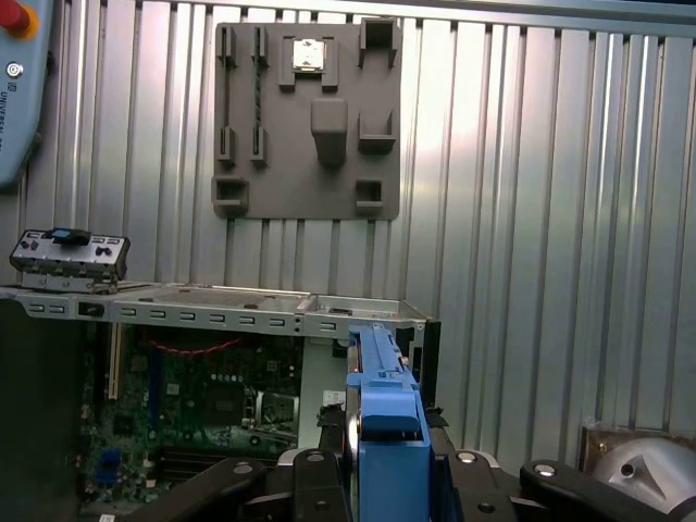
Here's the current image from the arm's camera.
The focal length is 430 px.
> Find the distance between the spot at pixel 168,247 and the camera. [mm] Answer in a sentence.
Seen from the camera, the spot at pixel 168,247 lies at a depth of 488mm.
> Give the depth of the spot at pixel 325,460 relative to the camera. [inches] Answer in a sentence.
The spot at pixel 325,460 has a depth from the camera of 4.3in.
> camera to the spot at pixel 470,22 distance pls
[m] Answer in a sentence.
The spot at pixel 470,22 has a depth from the camera of 0.488m.
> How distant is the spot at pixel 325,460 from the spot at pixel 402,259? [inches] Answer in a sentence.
The direct distance between the spot at pixel 402,259 and the spot at pixel 325,460 works out to 15.3in.
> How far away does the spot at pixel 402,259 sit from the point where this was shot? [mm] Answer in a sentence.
The range from the camera to the spot at pixel 402,259 is 489mm.
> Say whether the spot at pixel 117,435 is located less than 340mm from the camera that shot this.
Nope
